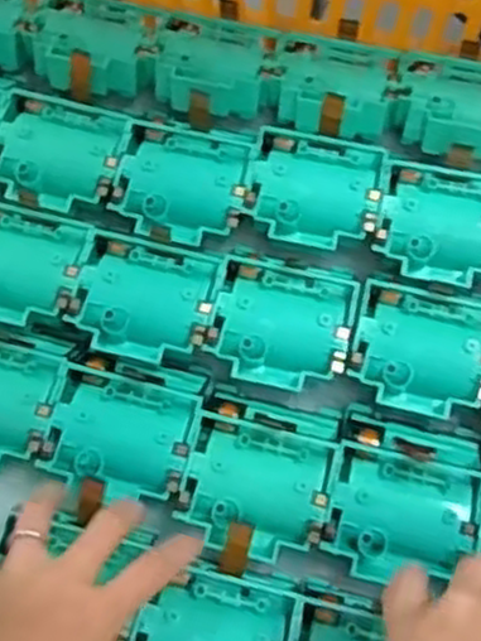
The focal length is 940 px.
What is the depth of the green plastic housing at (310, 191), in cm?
53.2
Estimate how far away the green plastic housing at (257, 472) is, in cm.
47.5
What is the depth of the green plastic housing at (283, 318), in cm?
50.5
